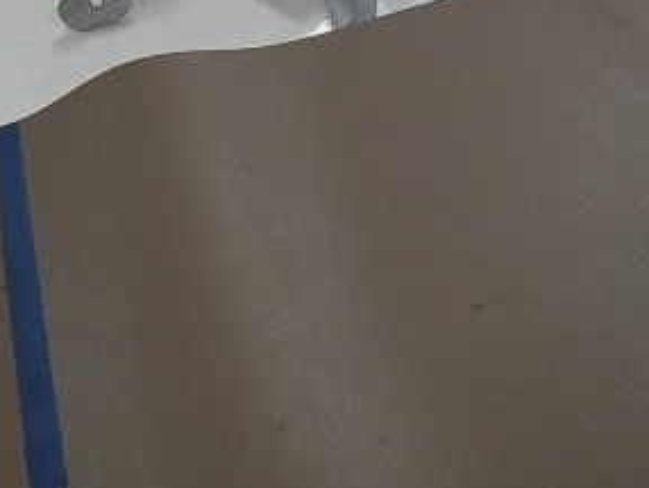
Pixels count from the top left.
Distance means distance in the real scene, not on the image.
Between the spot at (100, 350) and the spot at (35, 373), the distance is 1.9 centimetres.
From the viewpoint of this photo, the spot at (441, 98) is 33.2 centimetres away.
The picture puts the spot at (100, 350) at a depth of 29.8 centimetres.
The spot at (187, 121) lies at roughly 33.9 centimetres from the camera.
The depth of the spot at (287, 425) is 27.8 centimetres.
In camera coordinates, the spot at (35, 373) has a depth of 29.7 centimetres.
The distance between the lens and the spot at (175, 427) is 28.2 centimetres.
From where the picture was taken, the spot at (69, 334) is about 30.2 centimetres away.
